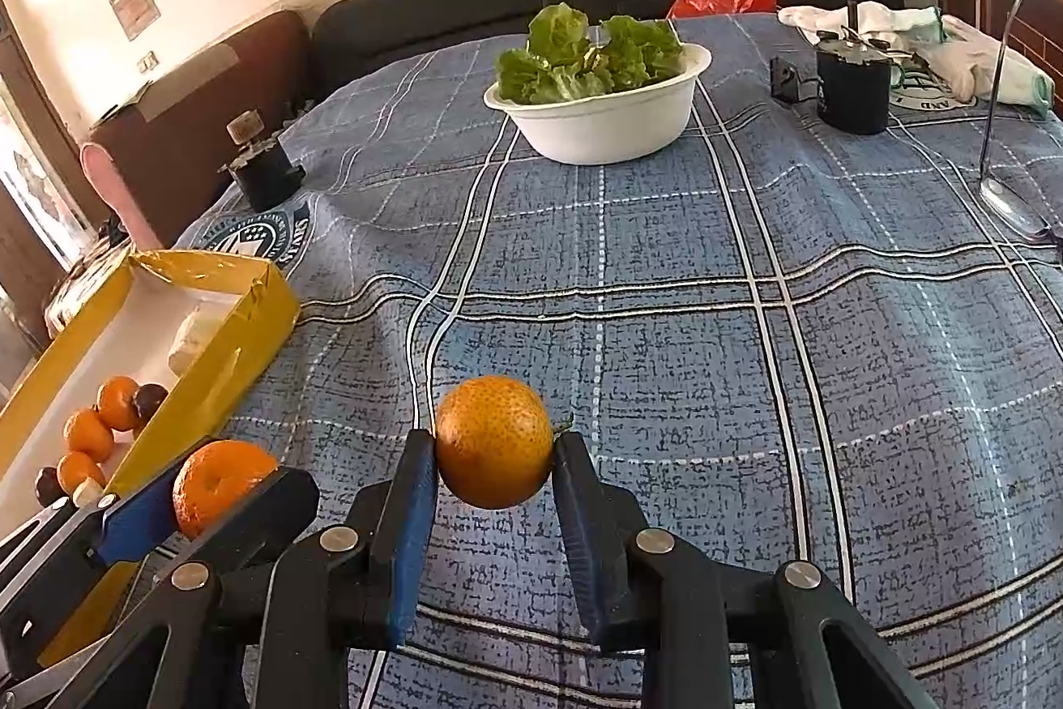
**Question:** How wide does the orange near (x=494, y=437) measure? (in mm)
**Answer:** Approx. 28 millimetres

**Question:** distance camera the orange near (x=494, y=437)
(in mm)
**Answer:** Approx. 112 millimetres

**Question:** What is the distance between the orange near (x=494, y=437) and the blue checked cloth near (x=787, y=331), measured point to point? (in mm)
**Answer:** Approx. 142 millimetres

